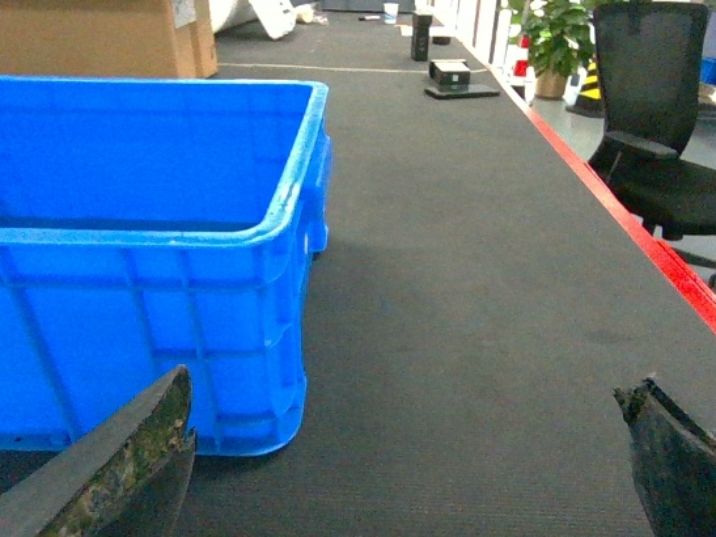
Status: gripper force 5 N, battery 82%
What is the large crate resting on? The large crate is resting on a dark, flat surface.
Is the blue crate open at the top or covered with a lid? The blue crate is open at the top.
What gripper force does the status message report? 5 N
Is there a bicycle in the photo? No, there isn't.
Give the range difference of the point at x=423, y=220 relative to the point at x=266, y=520. Measure in cm. 33.1 cm
how far away is the black office chair at x=672, y=109 from the camera in this shot
Measure in cm. 168.0 cm
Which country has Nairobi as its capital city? Nairobi is the capital city of Kenya.
From where the camera stands, is the point at x=312, y=438 or the point at x=376, y=123 closer? the point at x=312, y=438
How far is the point at x=254, y=389 away from the black office chair at x=672, y=109 in cm? 184.0 cm
